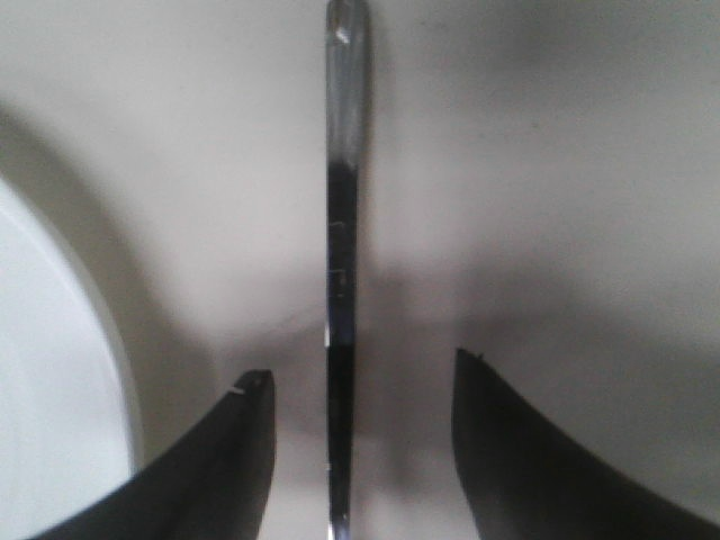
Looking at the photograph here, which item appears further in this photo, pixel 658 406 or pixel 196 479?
pixel 658 406

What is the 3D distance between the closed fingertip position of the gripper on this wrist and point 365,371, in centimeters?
1.8

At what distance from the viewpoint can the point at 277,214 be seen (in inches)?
5.21

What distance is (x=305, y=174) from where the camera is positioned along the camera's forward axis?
131mm

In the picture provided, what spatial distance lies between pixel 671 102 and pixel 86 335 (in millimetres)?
142

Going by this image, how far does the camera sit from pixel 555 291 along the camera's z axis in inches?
5.08

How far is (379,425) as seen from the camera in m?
0.135

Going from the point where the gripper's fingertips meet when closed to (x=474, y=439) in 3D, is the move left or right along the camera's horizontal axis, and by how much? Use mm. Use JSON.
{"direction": "right", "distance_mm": 18}

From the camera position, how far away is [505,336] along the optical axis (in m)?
0.131

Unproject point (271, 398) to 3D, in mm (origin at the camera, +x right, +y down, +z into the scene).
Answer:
(-17, 29, 113)

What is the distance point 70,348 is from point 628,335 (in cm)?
13.0

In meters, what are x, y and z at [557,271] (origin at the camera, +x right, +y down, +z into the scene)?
(0.046, 0.003, 0.129)

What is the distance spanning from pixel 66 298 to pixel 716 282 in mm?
148

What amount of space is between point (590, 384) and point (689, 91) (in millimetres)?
69

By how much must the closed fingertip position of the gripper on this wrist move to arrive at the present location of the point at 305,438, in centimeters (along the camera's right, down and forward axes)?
(-1.6, 1.3, 2.0)

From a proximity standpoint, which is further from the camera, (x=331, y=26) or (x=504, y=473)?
(x=331, y=26)

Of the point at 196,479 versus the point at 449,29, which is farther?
the point at 449,29

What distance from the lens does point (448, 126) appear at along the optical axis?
0.419 ft

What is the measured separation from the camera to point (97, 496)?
5.29 inches

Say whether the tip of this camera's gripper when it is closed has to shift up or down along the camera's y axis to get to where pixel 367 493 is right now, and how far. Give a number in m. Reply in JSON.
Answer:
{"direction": "down", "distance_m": 0.026}

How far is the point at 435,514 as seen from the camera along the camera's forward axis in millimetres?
136

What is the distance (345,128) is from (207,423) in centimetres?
7.2

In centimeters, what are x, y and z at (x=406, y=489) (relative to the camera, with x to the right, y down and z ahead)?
(1.2, 5.7, 13.6)

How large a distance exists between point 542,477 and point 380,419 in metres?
0.065

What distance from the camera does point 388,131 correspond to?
0.129m
